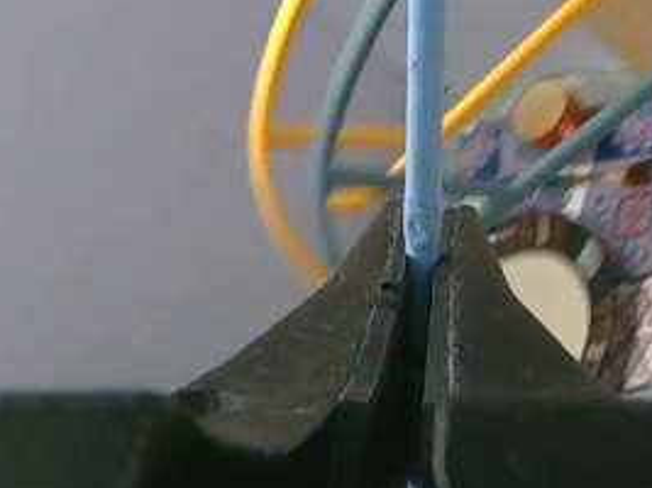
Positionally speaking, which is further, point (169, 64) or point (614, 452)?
point (169, 64)

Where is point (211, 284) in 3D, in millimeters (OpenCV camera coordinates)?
(-109, 36, 975)

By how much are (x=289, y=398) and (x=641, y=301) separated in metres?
0.681

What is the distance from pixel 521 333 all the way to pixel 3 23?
2.740 feet

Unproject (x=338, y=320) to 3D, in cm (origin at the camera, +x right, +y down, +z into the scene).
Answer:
(0.1, 0.7, 9.8)

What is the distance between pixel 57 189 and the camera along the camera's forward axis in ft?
2.910

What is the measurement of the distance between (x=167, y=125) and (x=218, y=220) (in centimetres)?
10.7

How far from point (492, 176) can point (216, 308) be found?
11.78 inches

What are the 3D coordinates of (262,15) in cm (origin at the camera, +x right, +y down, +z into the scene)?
(-6.6, -23.6, 98.7)

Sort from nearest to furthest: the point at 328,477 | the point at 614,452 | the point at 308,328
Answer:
the point at 614,452, the point at 328,477, the point at 308,328

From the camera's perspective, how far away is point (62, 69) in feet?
2.883

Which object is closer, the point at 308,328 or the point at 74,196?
the point at 308,328

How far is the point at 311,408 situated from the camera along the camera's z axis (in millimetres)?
77

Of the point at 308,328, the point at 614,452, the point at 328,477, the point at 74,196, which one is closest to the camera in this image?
the point at 614,452

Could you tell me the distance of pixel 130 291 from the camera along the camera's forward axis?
0.931m

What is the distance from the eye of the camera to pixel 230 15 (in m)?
0.967

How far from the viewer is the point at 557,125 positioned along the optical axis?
81.5cm

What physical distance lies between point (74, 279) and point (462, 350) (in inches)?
33.24

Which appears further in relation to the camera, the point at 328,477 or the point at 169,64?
the point at 169,64

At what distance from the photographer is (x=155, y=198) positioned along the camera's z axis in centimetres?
93.8

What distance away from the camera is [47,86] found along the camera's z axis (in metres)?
0.873

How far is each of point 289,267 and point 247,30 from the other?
0.812 ft

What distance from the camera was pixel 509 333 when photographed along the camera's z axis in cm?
9.3
